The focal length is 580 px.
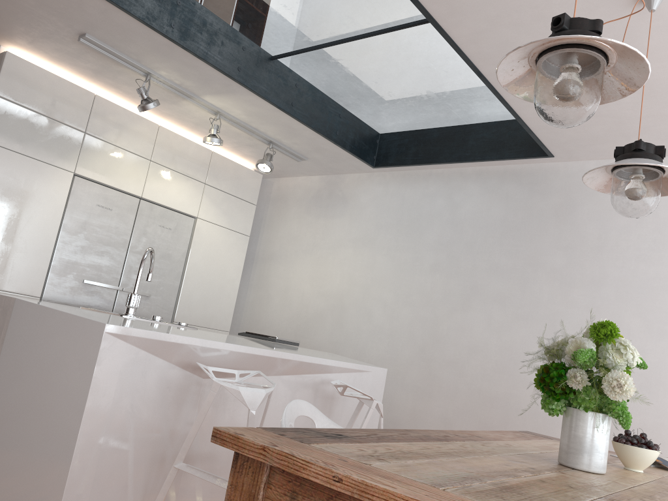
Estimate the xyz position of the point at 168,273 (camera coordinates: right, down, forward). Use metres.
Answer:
(-1.38, 0.19, 4.83)

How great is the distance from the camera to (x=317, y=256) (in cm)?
526

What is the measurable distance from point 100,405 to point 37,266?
204cm

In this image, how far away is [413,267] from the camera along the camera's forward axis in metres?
4.61

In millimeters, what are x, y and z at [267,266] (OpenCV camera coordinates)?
(-644, 155, 5625)

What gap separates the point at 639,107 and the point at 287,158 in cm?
291

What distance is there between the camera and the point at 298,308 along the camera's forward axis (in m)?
5.25

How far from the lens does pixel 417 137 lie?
15.5 ft

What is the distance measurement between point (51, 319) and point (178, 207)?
99.0 inches

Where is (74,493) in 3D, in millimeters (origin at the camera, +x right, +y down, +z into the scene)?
(-1021, 957, 2278)

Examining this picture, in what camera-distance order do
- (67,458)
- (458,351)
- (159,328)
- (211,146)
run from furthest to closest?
(211,146)
(458,351)
(159,328)
(67,458)

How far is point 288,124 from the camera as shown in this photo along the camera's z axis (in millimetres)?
4330

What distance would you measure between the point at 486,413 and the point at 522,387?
32 cm

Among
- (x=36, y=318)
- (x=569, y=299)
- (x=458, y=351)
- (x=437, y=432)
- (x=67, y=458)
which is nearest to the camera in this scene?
(x=437, y=432)

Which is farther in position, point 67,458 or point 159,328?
point 159,328

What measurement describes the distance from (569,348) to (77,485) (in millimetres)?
1918

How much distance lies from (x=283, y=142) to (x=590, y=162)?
7.65 feet

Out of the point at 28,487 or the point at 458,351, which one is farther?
the point at 458,351

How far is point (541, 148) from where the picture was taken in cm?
404

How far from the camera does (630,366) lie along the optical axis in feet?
5.19

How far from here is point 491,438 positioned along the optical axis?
208 centimetres

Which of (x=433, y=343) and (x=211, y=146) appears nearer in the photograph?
(x=433, y=343)

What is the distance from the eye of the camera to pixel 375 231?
4.93 metres
